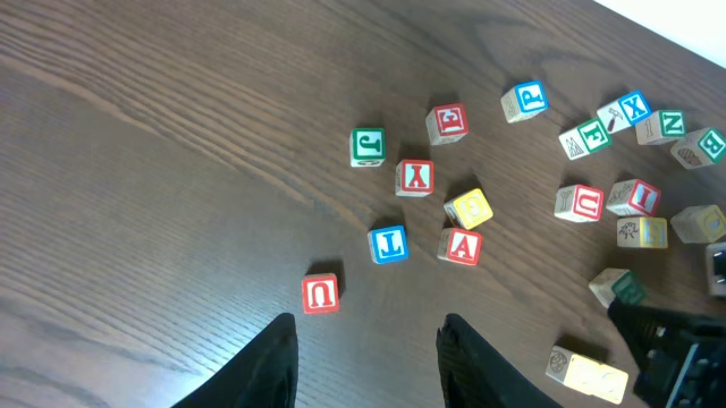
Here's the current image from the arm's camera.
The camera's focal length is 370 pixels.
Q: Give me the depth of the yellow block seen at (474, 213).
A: Close to 34.4 centimetres.
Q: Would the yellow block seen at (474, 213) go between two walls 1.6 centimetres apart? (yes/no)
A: no
